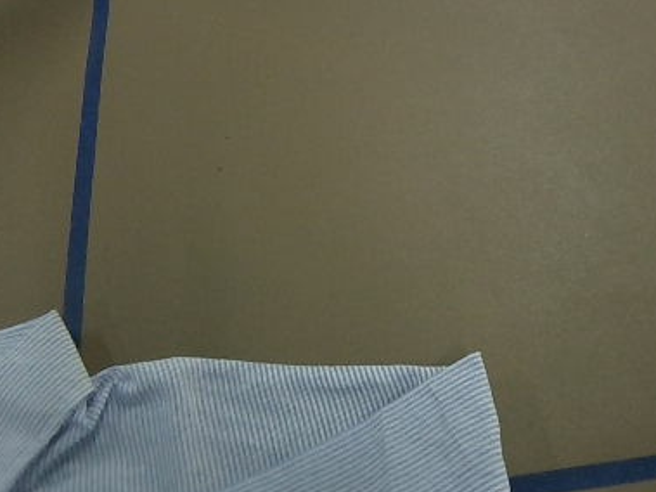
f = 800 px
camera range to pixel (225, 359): 38.6 centimetres
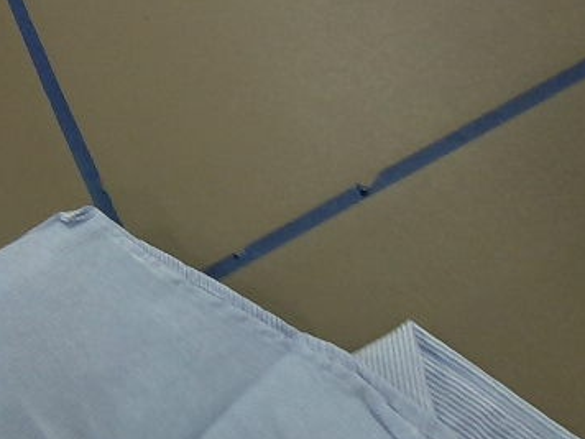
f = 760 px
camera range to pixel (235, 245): 39.9 centimetres
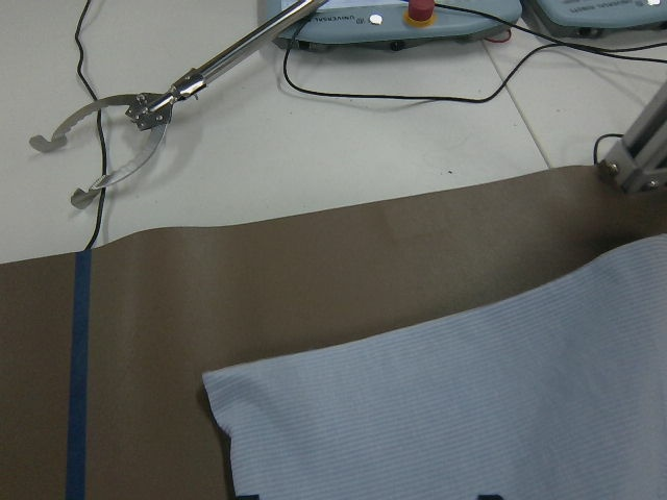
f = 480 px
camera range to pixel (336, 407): 26.8 centimetres
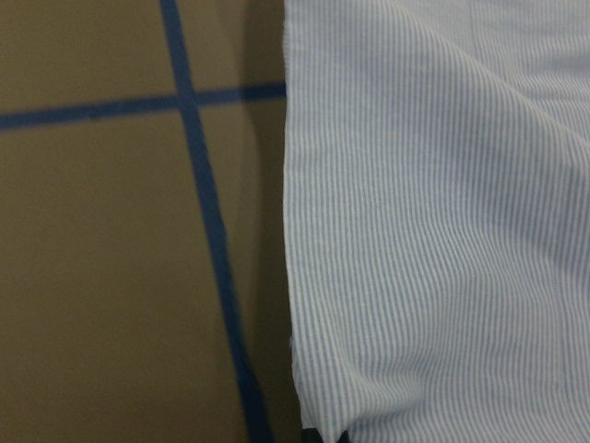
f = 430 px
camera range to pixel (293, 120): 21.6 centimetres
